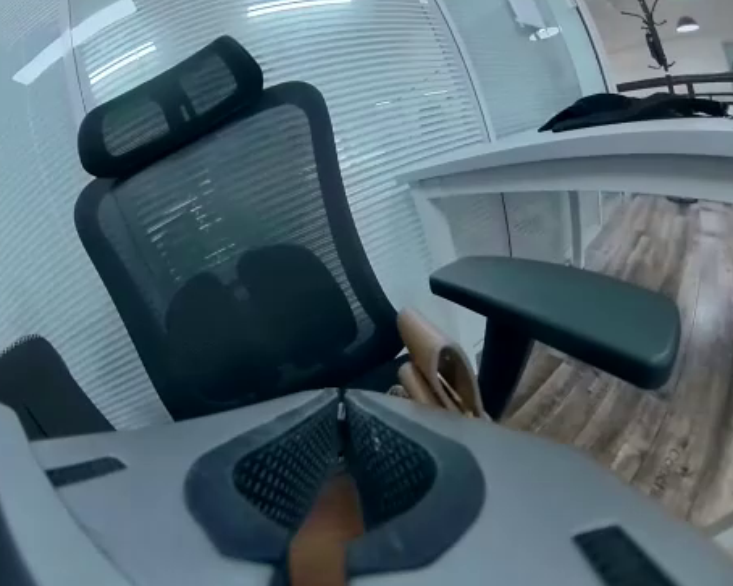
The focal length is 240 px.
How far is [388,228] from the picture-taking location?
2.076 feet

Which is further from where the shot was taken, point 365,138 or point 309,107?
point 365,138

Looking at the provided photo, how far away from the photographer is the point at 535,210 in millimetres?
906

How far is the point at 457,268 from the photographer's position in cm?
28.5

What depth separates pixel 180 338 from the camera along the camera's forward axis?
34.4 cm

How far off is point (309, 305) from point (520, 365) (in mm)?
306

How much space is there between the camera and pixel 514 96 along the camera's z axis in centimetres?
70.1

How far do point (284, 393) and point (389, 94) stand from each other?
2.481 feet

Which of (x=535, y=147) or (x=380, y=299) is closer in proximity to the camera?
(x=535, y=147)

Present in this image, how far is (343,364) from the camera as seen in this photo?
0.44 meters

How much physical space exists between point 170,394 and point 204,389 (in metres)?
0.07

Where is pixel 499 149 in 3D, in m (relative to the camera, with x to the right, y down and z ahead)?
(0.212, -0.216, 0.319)

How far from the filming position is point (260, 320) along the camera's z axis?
14.87 inches

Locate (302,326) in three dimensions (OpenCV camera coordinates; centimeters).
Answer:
(-10.5, 5.8, 39.8)

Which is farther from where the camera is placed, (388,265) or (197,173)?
(388,265)

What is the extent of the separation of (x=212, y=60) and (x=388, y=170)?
18.39 inches

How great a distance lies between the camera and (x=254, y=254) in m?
0.36
